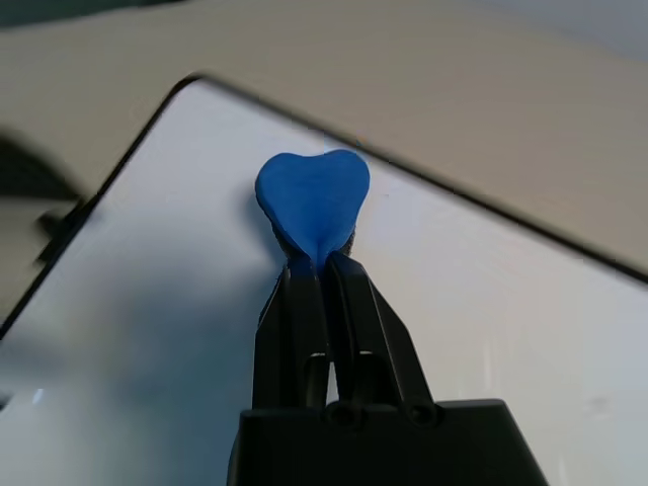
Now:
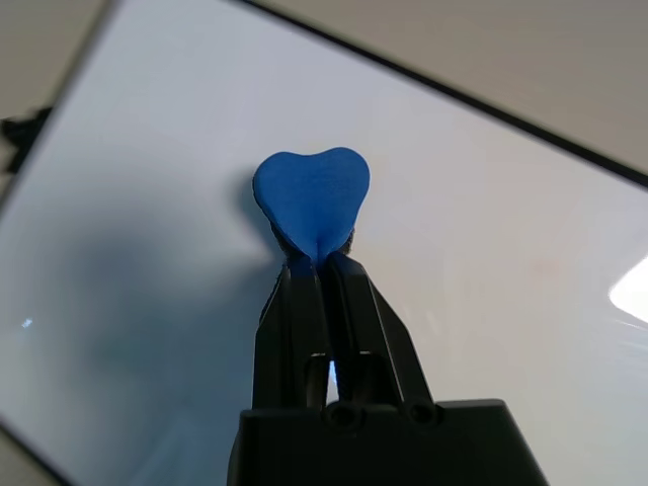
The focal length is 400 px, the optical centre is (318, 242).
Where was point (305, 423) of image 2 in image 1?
on the gripper
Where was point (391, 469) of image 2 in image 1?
on the gripper
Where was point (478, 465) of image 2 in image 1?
on the gripper
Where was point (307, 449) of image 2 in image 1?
on the gripper
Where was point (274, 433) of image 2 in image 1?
on the gripper
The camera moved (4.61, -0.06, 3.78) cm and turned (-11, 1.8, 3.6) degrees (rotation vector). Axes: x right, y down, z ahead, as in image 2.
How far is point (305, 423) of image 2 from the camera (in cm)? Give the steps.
Match in image 1: it moves with the camera, so can't triangulate
Depth ≈ 6.4 cm
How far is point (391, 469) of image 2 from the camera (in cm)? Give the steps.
Match in image 1: it moves with the camera, so can't triangulate
Depth ≈ 5.9 cm
